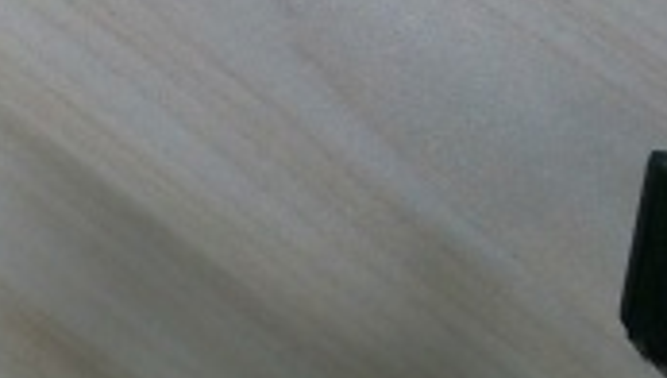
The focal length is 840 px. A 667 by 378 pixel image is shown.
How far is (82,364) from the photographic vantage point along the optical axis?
0.392 ft

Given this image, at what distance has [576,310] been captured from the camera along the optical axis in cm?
13.3

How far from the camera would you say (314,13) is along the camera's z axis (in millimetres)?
128

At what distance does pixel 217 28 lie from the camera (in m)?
0.125

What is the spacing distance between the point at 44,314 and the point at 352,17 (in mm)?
64

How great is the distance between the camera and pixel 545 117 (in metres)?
0.134

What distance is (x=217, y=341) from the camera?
123 millimetres

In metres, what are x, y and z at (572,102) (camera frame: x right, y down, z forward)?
(0.036, -0.013, 0.135)

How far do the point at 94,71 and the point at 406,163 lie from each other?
0.161 ft

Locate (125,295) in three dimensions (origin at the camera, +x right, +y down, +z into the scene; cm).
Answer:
(-3.1, 1.6, 12.1)

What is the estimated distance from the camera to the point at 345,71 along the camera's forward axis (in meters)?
0.129

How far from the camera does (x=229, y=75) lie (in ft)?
0.412

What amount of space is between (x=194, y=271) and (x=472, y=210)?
4.2 cm

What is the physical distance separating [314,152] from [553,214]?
0.121ft

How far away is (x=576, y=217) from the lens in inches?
5.27

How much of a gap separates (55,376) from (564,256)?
7.7 centimetres

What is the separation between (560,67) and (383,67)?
27 mm

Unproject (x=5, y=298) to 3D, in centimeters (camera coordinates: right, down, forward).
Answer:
(-4.8, 1.6, 11.8)
